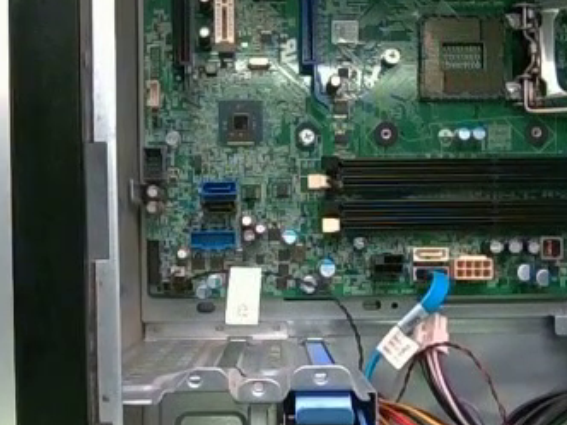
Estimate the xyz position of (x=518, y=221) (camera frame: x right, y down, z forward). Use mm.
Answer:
(114, 4, 330)

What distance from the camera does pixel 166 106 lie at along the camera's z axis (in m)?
0.336

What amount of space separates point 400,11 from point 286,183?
0.103 meters

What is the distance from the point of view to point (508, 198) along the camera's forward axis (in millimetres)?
331

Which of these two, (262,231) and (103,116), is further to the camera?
(262,231)

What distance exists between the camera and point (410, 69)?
340 mm

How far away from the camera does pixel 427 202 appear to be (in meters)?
0.330

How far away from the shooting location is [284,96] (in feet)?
1.109

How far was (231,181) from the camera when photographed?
12.87 inches

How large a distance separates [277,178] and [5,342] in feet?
0.545

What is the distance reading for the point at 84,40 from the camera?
182 mm

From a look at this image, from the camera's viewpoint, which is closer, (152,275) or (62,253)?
(62,253)

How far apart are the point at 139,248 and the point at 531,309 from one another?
0.200 metres

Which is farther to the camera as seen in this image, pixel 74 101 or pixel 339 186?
pixel 339 186

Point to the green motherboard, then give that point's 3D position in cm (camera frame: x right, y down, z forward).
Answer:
[417,99], at (6.6, -5.5, 33.9)

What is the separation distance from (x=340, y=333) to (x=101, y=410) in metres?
0.179

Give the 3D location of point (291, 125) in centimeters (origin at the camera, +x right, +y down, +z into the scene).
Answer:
(0.4, -4.2, 33.7)

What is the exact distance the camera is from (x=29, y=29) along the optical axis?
0.180 metres
